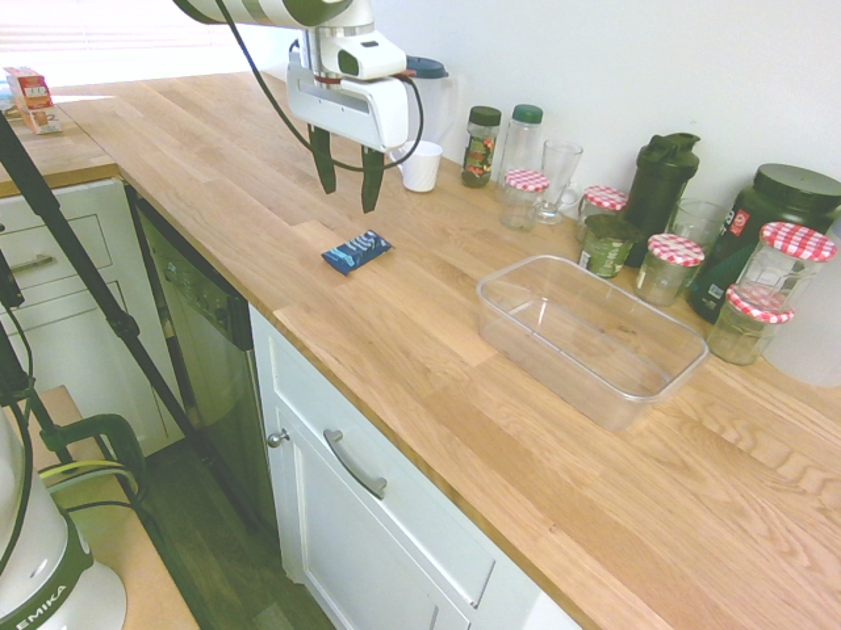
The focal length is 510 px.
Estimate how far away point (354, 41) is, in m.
0.571
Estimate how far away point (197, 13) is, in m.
0.524
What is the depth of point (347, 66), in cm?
56.7
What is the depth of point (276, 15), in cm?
48.8
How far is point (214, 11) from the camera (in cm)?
51.1
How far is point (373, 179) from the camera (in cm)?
66.9
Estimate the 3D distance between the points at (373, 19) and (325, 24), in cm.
10.6
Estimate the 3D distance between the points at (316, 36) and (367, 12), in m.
0.063
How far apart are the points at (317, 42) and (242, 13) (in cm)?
9.2
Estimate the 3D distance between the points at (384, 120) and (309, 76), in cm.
14.2
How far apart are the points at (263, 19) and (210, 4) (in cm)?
5.6
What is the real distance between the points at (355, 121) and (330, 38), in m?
0.091
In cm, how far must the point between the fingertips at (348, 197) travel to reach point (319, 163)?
6.2
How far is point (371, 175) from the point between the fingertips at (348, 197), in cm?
7.6
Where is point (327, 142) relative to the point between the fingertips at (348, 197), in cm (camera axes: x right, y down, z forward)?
-2.6, -7.2, -1.9
